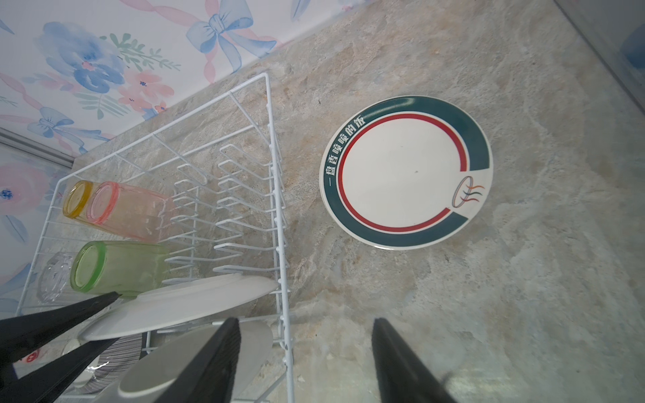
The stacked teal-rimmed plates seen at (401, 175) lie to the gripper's right.
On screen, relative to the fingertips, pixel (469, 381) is lower.
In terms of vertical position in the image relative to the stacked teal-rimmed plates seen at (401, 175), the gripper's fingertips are further down.
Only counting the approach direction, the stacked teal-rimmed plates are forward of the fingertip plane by 19.6cm.
